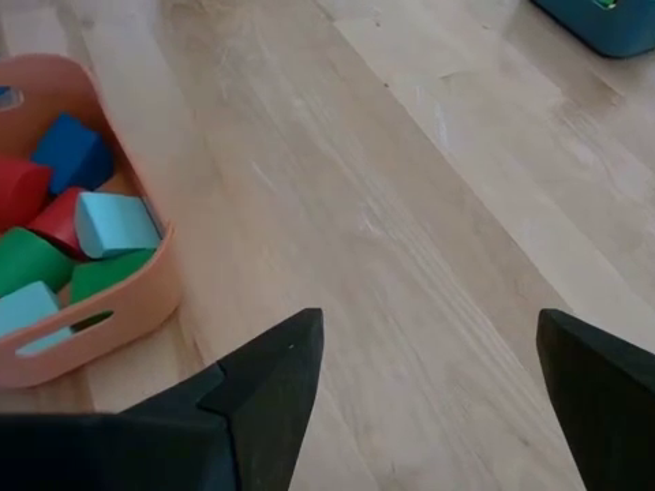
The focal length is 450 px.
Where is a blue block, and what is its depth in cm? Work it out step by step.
Location: (73, 150)
Edge pixels: (50, 167), (101, 138)
Span in the image = √((101 - 50)² + (167 - 138)²) = 59 px
Actual span ≈ 3.0 cm
Depth = focal length · actual span / span in the image = 450 · 3.0 / 59 = 22.9 cm
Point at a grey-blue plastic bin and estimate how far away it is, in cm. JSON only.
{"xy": [624, 29], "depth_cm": 37.9}
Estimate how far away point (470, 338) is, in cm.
23.4
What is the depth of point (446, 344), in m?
0.23
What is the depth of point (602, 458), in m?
0.08
